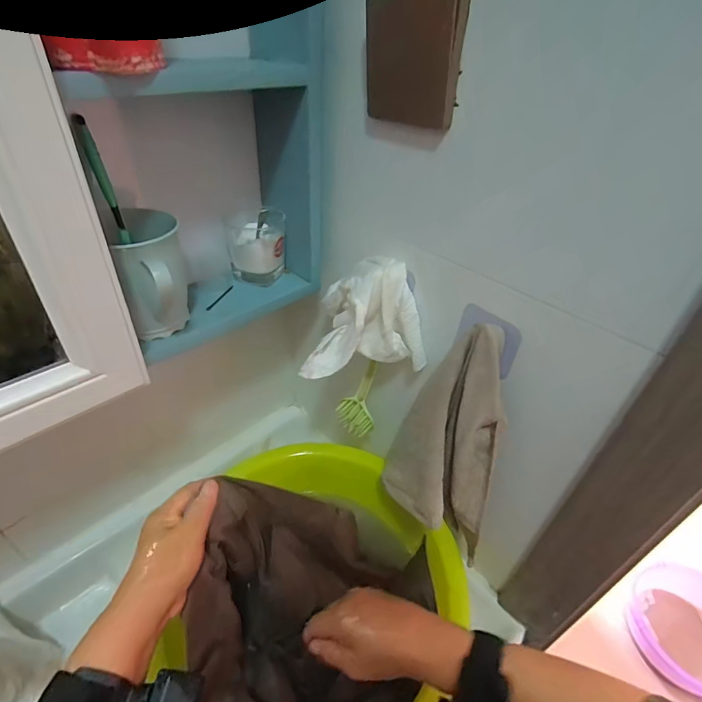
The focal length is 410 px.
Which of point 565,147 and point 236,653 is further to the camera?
point 565,147

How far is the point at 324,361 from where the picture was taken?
17.28 inches

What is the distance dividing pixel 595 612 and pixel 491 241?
1.22m

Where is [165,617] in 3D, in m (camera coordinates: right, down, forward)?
(-0.141, 0.202, 0.313)

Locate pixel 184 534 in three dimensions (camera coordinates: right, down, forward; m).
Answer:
(-0.138, 0.151, 0.341)

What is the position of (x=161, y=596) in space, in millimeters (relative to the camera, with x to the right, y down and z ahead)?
(-143, 184, 311)

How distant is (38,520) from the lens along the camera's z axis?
532 millimetres

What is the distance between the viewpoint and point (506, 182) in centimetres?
67.3

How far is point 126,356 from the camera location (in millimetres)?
329

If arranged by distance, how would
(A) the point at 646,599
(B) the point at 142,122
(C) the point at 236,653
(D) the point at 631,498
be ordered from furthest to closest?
(A) the point at 646,599 → (B) the point at 142,122 → (C) the point at 236,653 → (D) the point at 631,498

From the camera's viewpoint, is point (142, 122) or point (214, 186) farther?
point (214, 186)

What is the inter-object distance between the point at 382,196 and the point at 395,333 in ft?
1.61

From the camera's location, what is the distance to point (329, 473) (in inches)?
24.10

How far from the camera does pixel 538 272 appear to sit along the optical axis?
66.0 cm

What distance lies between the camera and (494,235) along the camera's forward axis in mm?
716

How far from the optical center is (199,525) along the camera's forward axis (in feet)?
1.15

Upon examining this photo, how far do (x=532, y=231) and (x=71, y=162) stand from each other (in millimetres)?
619

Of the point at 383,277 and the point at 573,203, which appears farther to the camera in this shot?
the point at 573,203

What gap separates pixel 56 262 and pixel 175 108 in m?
0.28

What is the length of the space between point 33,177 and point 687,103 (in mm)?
567

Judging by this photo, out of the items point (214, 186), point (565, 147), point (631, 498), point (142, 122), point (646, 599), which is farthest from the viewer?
point (646, 599)

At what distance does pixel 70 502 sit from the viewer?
1.863 ft

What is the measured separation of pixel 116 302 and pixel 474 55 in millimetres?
657
